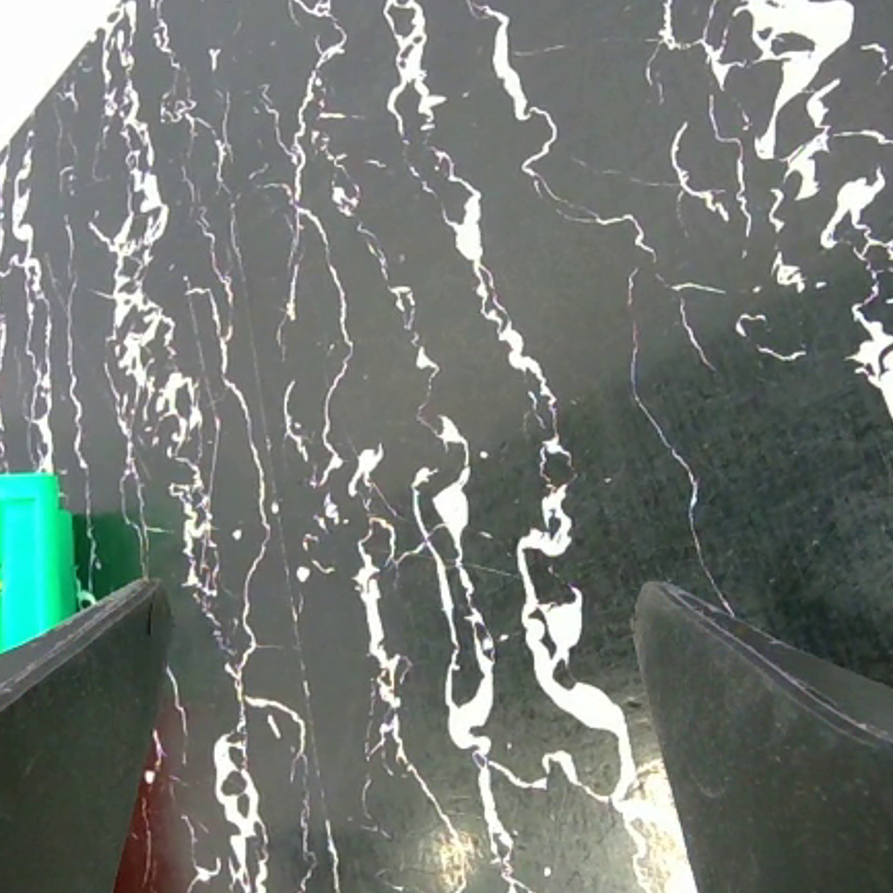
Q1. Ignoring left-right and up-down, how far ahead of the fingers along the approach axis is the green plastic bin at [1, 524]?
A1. 199 millimeters

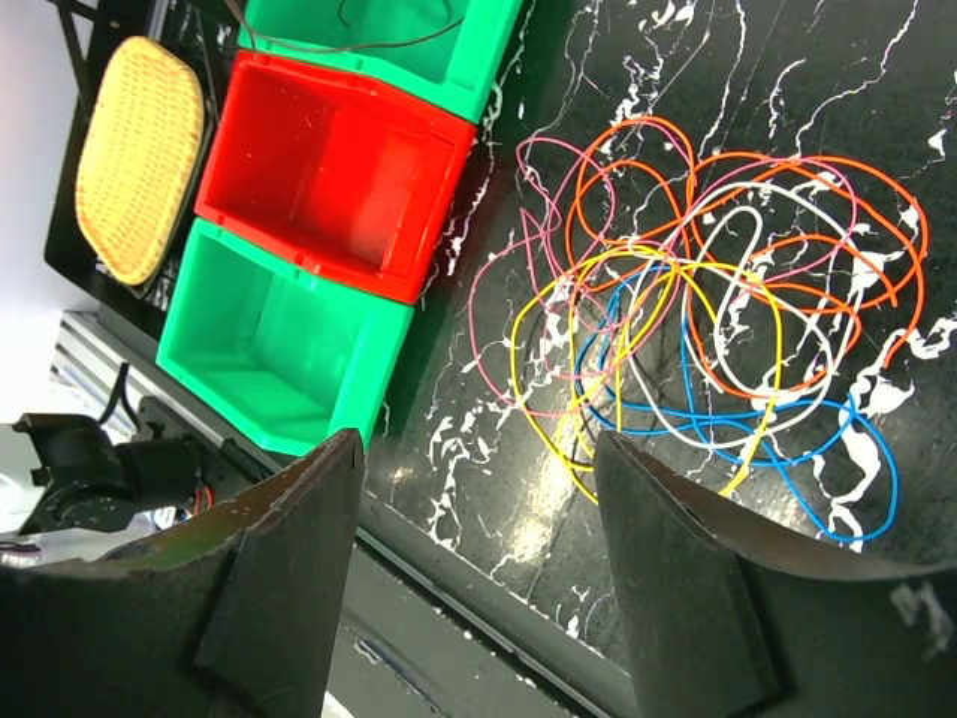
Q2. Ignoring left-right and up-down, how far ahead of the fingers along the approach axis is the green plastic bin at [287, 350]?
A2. 242 millimeters

